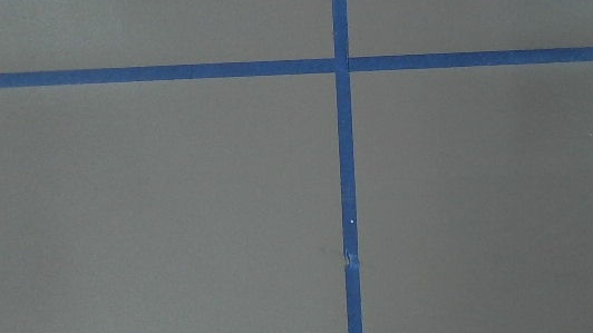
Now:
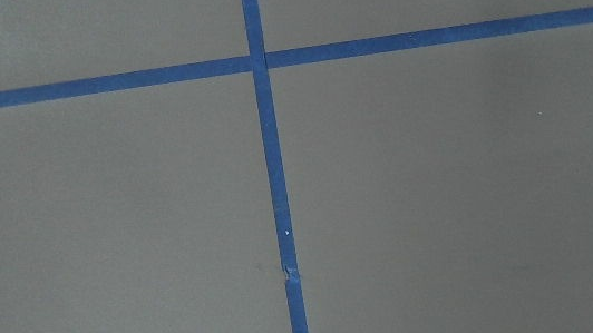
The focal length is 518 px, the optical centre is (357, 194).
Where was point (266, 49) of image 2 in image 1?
[350, 54]
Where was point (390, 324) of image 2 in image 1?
[438, 315]
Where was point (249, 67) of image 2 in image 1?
[332, 69]
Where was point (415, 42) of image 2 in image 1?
[483, 61]
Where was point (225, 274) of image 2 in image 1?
[291, 254]
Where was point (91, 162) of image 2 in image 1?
[181, 140]
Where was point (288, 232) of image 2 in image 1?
[352, 221]
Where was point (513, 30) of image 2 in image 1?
[572, 58]
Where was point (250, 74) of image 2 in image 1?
[333, 75]
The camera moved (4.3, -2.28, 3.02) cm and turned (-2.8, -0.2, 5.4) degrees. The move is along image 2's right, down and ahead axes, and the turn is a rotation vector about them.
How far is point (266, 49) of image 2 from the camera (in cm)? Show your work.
Match in image 1: (350, 54)
Lens distortion: small
Without the rotation = (350, 54) rotated by (2.8, 0.2, -5.4) degrees = (337, 28)
Parallax in x = 337 - 266 = 71 px
Pixels from centre = 337 - 357 = -20 px
Depth = (focal length * move right - pixels from centre * move ahead) / parallax = (518 * 4.3 - (-20) * 3.02) / 71 = (2227.4 - (-60.4)) / 71 = 2287.8 / 71 = 32.2 cm
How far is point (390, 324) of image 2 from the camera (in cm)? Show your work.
Match in image 1: (438, 315)
Lens distortion: small
Without the rotation = (438, 315) rotated by (2.8, 0.2, -5.4) degrees = (449, 281)
Parallax in x = 449 - 390 = 59 px
Pixels from centre = 449 - 357 = 92 px
Depth = (focal length * move right - pixels from centre * move ahead) / parallax = (518 * 4.3 - 92 * 3.02) / 59 = (2227.4 - 277.84) / 59 = 1949.56 / 59 = 33.0 cm
